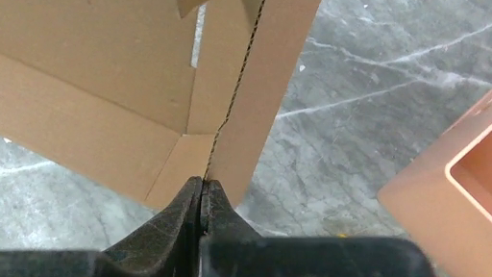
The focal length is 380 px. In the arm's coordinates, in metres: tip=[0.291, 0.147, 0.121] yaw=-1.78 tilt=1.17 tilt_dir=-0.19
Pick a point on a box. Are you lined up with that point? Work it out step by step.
Box: pixel (454, 198)
Spot straight below the gripper: (222, 211)
Offset right in the image: about 0.113 m
Offset up in the image: about -0.003 m
Image right, in the arm's axes = (cos(yaw), sin(yaw)) = (cos(-1.78), sin(-1.78)) = (-0.208, -0.978)
Image up, in the arm's axes = (-sin(yaw), cos(yaw)) = (0.978, -0.208)
Move = offset right * image right + offset up * image up = 0.113 * (-0.208, -0.978) + (-0.003) * (0.978, -0.208) = (-0.026, -0.110) m
Target = tip + move = (0.291, 0.147) + (-0.026, -0.110) = (0.265, 0.037) m
Length of the move = sqrt((-0.026)^2 + (-0.110)^2) = 0.113 m
Lined up (within 0.02 m)? 0.113 >= 0.02, so no
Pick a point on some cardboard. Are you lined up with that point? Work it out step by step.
Cardboard: pixel (50, 23)
Spot straight below the gripper: (222, 211)
Offset right in the image: about -0.107 m
Offset up in the image: about 0.112 m
Image right, in the arm's axes = (cos(yaw), sin(yaw)) = (cos(-1.78), sin(-1.78)) = (-0.208, -0.978)
Image up, in the arm's axes = (-sin(yaw), cos(yaw)) = (0.978, -0.208)
Move = offset right * image right + offset up * image up = -0.107 * (-0.208, -0.978) + 0.112 * (0.978, -0.208) = (0.132, 0.081) m
Target = tip + move = (0.291, 0.147) + (0.132, 0.081) = (0.423, 0.228) m
Length of the move = sqrt(0.132^2 + 0.081^2) = 0.155 m
Lined up (within 0.02 m)? 0.155 >= 0.02, so no
